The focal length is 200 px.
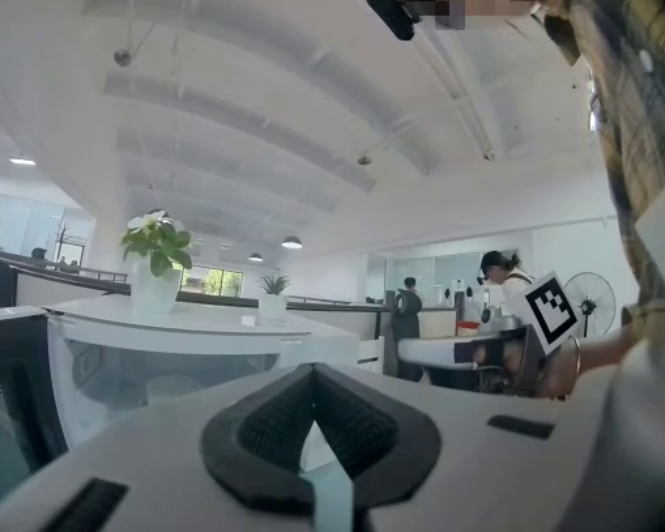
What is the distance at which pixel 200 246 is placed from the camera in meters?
5.00

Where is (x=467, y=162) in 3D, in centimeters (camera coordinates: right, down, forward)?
(249.2, -184.9, 303.9)

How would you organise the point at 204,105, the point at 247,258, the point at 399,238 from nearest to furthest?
the point at 204,105
the point at 399,238
the point at 247,258

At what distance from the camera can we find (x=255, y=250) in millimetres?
5753

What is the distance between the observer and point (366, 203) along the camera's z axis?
459.1 centimetres

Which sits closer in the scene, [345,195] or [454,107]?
[454,107]

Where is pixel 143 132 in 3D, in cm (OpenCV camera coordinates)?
(-329.5, -239.9, 214.6)

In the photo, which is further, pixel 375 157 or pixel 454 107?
pixel 375 157

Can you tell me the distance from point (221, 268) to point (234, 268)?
382mm

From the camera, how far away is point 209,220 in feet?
16.16

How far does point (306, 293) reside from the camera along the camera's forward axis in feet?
18.14

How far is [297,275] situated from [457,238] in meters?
4.20

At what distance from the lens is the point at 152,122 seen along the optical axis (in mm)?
2032

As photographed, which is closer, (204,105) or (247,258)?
(204,105)

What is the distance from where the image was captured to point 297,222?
5.62m

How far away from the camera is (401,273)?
540.0cm

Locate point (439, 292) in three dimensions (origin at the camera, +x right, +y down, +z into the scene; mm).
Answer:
(2648, 645, 4623)

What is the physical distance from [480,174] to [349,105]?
246.4 cm

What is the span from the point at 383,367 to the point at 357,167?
3748 mm

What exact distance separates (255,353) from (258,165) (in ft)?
13.90

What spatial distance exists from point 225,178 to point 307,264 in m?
3.18

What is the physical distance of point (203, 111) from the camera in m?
2.17

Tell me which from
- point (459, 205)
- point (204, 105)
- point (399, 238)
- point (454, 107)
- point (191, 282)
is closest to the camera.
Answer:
point (454, 107)
